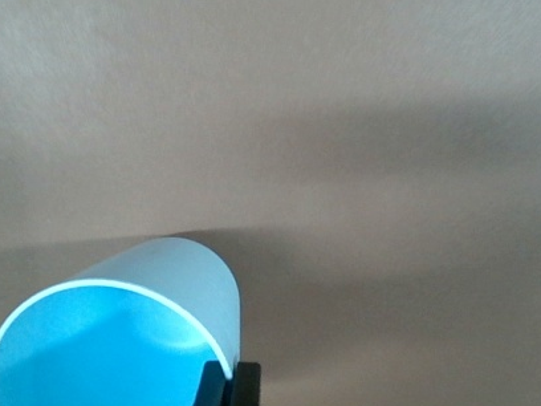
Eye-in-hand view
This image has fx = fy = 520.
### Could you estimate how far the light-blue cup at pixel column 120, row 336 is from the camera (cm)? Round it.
21 cm, roughly.

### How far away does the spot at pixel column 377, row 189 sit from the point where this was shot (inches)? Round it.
The camera is 9 in from the spot at pixel column 377, row 189.

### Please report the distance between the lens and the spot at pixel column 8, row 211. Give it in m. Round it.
I'd estimate 0.23 m.

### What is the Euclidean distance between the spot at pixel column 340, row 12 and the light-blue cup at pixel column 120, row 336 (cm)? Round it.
The distance is about 16 cm.

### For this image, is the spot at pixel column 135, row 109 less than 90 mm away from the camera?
No.

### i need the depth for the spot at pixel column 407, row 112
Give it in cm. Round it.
Roughly 22 cm from the viewpoint.

